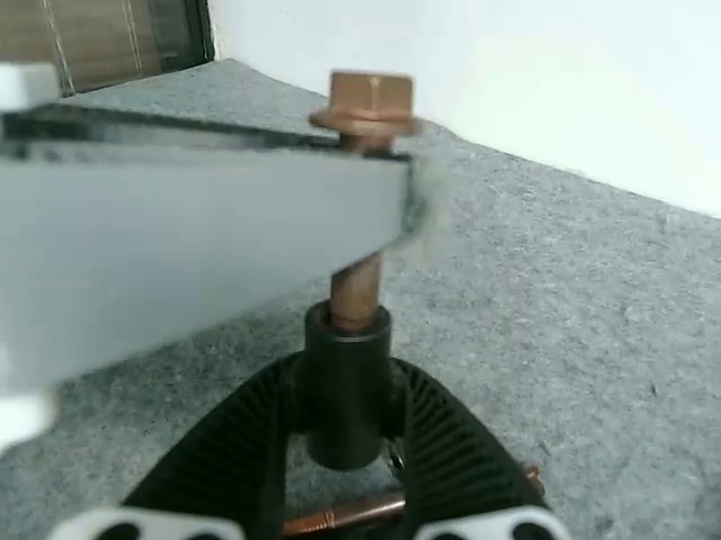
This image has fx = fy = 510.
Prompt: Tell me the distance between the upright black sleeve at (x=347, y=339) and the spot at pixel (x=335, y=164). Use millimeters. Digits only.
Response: 36

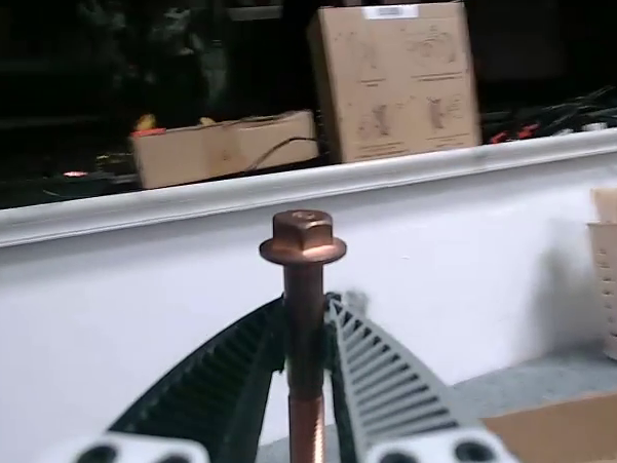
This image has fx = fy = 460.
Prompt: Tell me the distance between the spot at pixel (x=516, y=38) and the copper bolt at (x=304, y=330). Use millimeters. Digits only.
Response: 1077

